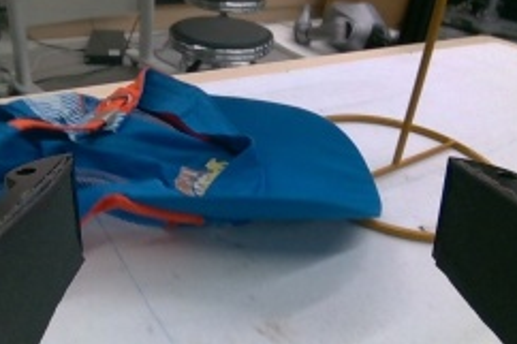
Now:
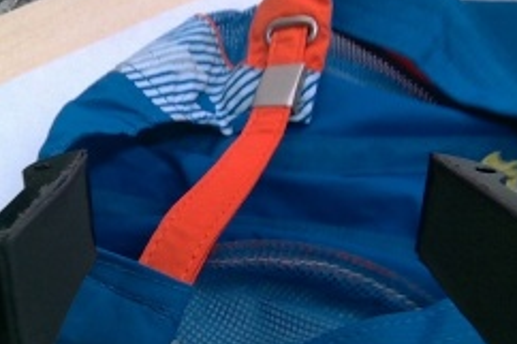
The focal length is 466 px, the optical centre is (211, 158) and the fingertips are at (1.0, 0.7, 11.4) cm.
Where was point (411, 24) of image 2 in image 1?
[179, 102]
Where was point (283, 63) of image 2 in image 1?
[109, 109]
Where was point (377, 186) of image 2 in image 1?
[141, 158]
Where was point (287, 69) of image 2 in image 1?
[110, 111]
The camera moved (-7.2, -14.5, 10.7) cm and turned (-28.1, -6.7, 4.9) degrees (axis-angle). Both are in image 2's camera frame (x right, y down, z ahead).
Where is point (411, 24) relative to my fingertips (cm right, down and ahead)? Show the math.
In image 1: (179, 102)
Lens distortion: small
Corrected for the turn = (179, 102) rotated by (28.1, 6.7, -4.9) degrees = (217, -166)
Disparity in x = 217 - 411 = -194 px
Pixels from centre = 217 - 211 = 6 px
Depth = (focal length * move right - pixels from centre * move ahead) / disparity = (466 * (-7.2) - 6 * 10.7) / (-194) = (-3355.2 - 64.2) / (-194) = -3419.4 / (-194) = 17.6 cm
Right of the camera = (x - centre x) * depth / focal length = (411 - 211) * 17.6 / 466 = 7.6 cm
Down from the camera = (y - centre y) * depth / focal length = (24 - 158) * 17.6 / 466 = -5.1 cm
From the fingertips = (right, down, depth) - fingertips = (7.6, -5.1, 17.6) - (1.0, 0.7, 11.4) = (6.6, -5.8, 6.2) cm
Would closing now pinch that exact spot? no
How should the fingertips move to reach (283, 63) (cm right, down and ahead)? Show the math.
In image 1: (109, 109)
Lens distortion: small
Corrected for the turn = (109, 109) rotated by (28.1, 6.7, -4.9) degrees = (137, -144)
Disparity in y = -144 - 63 = -207 px
Pixels from centre = -144 - 158 = -302 px
Depth = (focal length * move down - pixels from centre * move ahead) / disparity = (466 * (-14.5) - (-302) * 10.7) / (-207) = (-6757 - (-3231.4)) / (-207) = -3525.6 / (-207) = 17.0 cm
Right of the camera = (x - centre x) * depth / focal length = (283 - 211) * 17.0 / 466 = 2.6 cm
Down from the camera = (y - centre y) * depth / focal length = (63 - 158) * 17.0 / 466 = -3.5 cm
From the fingertips = (right, down, depth) - fingertips = (2.6, -3.5, 17.0) - (1.0, 0.7, 11.4) = (1.6, -4.2, 5.6) cm
Would closing now pinch that exact spot? no
